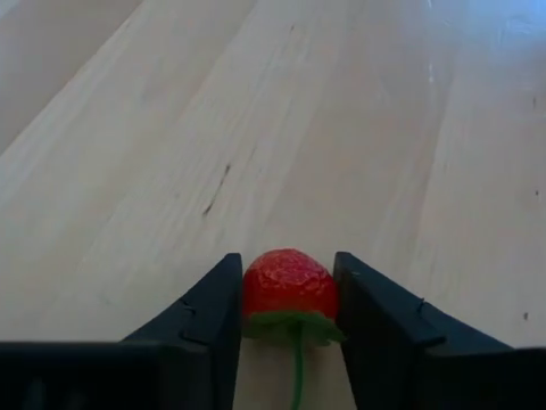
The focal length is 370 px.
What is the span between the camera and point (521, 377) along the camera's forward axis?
0.037 metres

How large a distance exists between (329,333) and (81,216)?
3.16 inches

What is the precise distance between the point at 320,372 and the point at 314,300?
0.022m

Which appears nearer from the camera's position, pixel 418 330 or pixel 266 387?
pixel 418 330

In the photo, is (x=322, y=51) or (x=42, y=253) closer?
(x=42, y=253)

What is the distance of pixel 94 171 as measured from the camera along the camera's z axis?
118 mm

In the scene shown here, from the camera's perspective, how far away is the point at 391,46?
0.556ft

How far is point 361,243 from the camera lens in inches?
4.74

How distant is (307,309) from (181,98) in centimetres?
9.2

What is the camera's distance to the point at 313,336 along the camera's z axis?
0.092m

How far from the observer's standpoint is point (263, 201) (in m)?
0.122

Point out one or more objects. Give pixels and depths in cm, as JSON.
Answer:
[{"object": "red strawberry", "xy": [290, 286], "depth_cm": 9.0}]

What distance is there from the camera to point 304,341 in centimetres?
9.4

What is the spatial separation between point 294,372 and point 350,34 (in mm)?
144

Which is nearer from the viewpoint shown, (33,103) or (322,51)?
(33,103)

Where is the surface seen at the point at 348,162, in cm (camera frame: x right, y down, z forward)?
(2.7, -1.5, 13.5)

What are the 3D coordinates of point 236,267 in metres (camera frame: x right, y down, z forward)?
(-0.010, 0.016, 0.094)

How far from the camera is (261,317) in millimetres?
88
